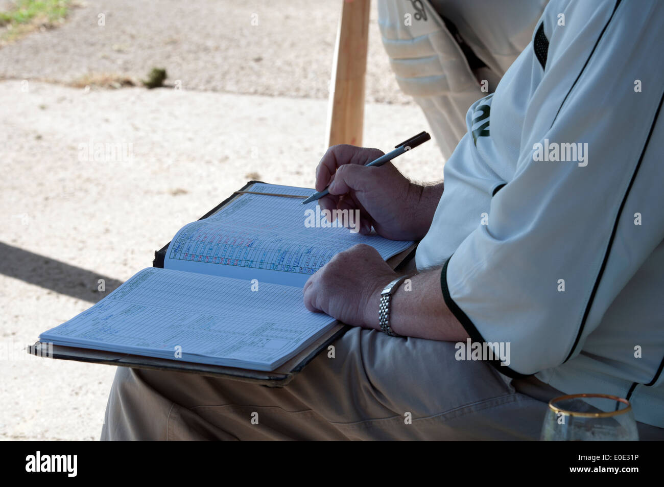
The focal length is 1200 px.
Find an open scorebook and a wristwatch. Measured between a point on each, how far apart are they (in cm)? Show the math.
Open scorebook: pixel (225, 286), depth: about 120.8 cm
Wristwatch: pixel (386, 305), depth: about 114.2 cm
Offset across the image: about 16.1 cm
Depth offset = 120.8 - 114.2 = 6.6 cm
Total distance = sqrt(offset across the image^2 + depth offset^2) = sqrt(16.1^2 + 6.6^2) = 17.4 cm
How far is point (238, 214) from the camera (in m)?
1.40
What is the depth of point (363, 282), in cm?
116.8
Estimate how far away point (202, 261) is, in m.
1.28
